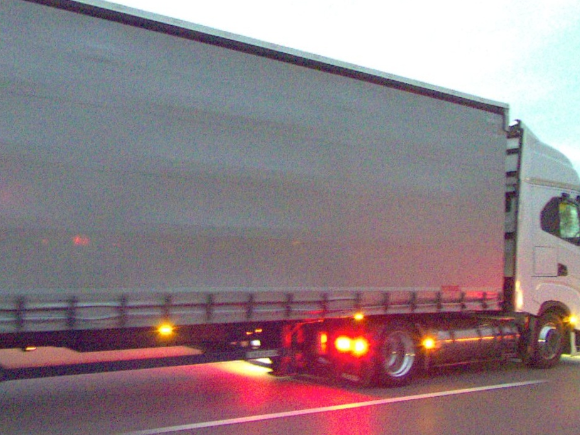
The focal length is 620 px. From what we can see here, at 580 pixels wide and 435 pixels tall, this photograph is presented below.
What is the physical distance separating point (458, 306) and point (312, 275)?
2935mm

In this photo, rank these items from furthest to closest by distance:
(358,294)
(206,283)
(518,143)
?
(518,143), (358,294), (206,283)

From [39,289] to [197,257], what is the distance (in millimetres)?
1774

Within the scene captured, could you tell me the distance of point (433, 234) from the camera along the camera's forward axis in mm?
8962

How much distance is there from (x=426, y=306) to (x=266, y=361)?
2.76 metres

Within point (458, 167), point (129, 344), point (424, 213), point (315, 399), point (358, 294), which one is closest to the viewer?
point (129, 344)

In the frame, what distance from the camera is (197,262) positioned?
6.51 meters

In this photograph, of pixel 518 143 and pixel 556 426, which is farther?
pixel 518 143

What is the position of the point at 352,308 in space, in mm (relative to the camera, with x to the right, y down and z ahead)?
(764, 1090, 7905)

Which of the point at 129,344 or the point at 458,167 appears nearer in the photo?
the point at 129,344

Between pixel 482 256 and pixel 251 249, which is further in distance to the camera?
pixel 482 256

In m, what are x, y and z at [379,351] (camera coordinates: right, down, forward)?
(1.17, 1.72, 8.46)

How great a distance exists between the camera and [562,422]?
6878mm

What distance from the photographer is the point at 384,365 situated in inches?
342

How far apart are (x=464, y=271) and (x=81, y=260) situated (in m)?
5.93

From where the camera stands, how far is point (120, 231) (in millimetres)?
5961

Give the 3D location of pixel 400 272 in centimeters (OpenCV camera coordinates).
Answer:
(144, 72, 860)

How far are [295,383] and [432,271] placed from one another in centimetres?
282

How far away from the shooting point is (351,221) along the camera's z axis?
315 inches

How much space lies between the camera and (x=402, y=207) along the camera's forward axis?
8630 mm

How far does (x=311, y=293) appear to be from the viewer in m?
7.39

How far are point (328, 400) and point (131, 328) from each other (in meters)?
2.66

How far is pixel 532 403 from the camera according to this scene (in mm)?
7830
